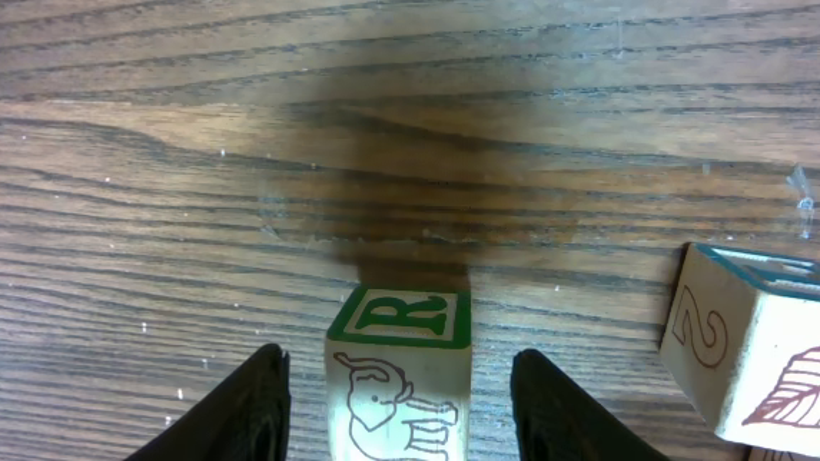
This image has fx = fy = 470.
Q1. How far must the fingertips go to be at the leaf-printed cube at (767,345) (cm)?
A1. 6.5

